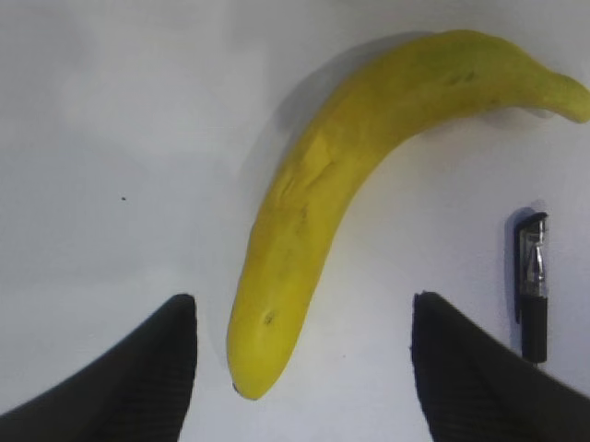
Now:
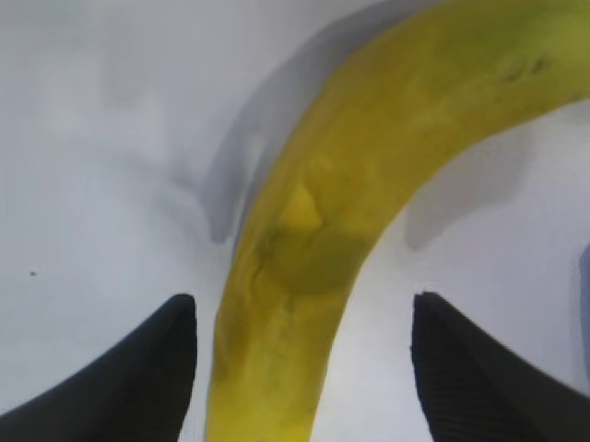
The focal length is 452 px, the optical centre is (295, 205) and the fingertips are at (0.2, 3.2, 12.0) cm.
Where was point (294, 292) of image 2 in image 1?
[307, 203]
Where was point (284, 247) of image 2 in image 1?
[305, 174]
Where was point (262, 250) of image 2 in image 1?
[291, 175]
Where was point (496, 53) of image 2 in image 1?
[444, 68]
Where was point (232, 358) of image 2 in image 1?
[262, 247]
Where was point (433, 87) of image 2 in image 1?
[405, 85]
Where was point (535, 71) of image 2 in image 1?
[467, 80]
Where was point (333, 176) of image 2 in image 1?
[340, 133]
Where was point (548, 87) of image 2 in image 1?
[476, 91]
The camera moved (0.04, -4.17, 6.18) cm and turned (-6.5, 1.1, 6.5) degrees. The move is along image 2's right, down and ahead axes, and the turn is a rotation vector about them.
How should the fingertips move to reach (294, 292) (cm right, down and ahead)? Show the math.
Match in image 1: (307, 203)
Lens distortion: small
Without the rotation = (307, 203) rotated by (6.5, -1.1, -6.5) degrees = (295, 151)
Shift in y = 151 − 292 = -141 px
Pixels from centre = 151 − 205 = -54 px
Depth = (focal length × move down − pixels from centre × move ahead) ÷ shift = (452 × (-4.17) − (-54) × 6.18) ÷ (-141) = (-1884.84 − (-333.72)) ÷ (-141) = -1551.12 ÷ (-141) = 11.0 cm
Right of the camera = (x − centre x) × depth ÷ focal length = (294 − 295) × 11.0 ÷ 452 = 0.0 cm
Down from the camera = (y − centre y) × depth ÷ focal length = (292 − 205) × 11.0 ÷ 452 = 2.1 cm
Offset = (right, down, depth) − fingertips = (0.0, 2.1, 11.0) − (0.2, 3.2, 12.0) = (-0.2, -1.1, -1.0) cm
Would the fingertips close on that exact spot? maybe
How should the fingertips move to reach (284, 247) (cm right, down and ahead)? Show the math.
Match in image 1: (305, 174)
Lens distortion: small
Without the rotation = (305, 174) rotated by (6.5, -1.1, -6.5) degrees = (290, 122)
Shift in y = 122 − 247 = -125 px
Pixels from centre = 122 − 205 = -83 px
Depth = (focal length × move down − pixels from centre × move ahead) ÷ shift = (452 × (-4.17) − (-83) × 6.18) ÷ (-125) = (-1884.84 − (-512.94)) ÷ (-125) = -1371.9 ÷ (-125) = 11.0 cm
Right of the camera = (x − centre x) × depth ÷ focal length = (284 − 295) × 11.0 ÷ 452 = -0.3 cm
Down from the camera = (y − centre y) × depth ÷ focal length = (247 − 205) × 11.0 ÷ 452 = 1.0 cm
Offset = (right, down, depth) − fingertips = (-0.3, 1.0, 11.0) − (0.2, 3.2, 12.0) = (-0.5, -2.2, -1.0) cm
Would the fingertips close on that exact spot? no
